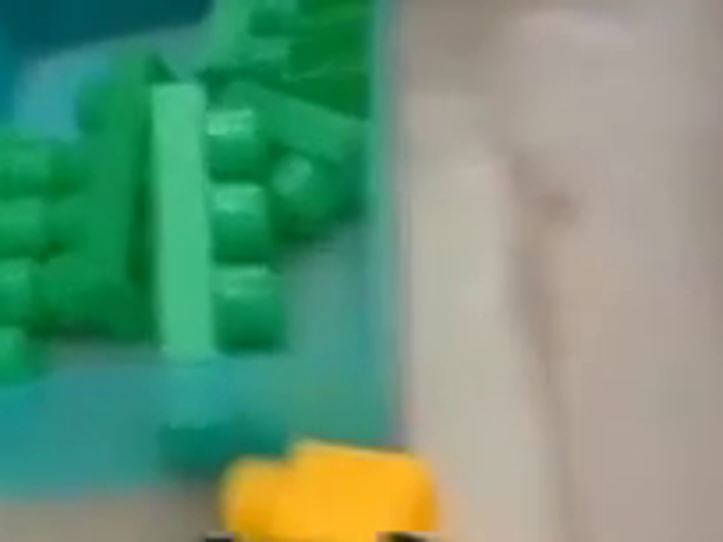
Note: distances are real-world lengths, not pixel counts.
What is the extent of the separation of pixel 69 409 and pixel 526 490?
0.13m

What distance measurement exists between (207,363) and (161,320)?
0.05 metres

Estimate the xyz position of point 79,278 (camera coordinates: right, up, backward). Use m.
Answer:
(-0.098, -0.002, -0.391)

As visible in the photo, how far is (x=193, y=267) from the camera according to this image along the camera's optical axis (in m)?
0.36

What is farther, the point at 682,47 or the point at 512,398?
the point at 682,47

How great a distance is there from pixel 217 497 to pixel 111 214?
11.2cm

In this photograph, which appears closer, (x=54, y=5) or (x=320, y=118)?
(x=320, y=118)

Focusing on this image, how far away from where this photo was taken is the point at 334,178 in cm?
39.5

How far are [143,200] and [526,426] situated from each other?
156 mm

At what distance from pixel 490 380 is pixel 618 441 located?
0.04 metres

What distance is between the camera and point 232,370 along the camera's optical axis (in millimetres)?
307

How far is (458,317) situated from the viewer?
0.38 meters

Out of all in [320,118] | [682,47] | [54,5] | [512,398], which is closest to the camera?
[512,398]

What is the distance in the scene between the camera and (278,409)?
326mm

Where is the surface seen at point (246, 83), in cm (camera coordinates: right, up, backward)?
(-4.4, 6.9, -43.2)

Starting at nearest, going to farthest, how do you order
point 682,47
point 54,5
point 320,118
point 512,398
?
point 512,398 → point 320,118 → point 682,47 → point 54,5

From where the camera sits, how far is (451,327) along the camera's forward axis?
38.1cm

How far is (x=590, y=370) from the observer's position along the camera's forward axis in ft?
1.18

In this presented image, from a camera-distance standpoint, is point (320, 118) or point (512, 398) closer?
point (512, 398)

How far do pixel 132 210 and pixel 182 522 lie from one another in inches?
4.48

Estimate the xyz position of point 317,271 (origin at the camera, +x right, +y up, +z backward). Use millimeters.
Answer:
(-16, -1, -388)

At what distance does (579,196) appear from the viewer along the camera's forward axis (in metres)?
0.41

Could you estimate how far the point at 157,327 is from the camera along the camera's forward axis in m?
0.35
